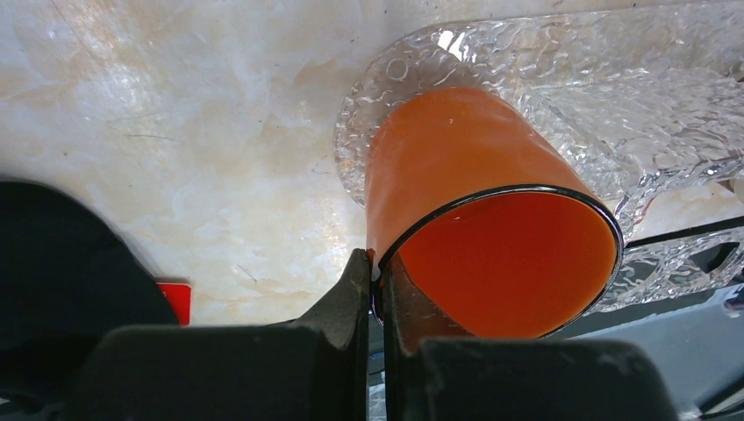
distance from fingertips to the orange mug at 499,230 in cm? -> Approximately 6.7 centimeters.
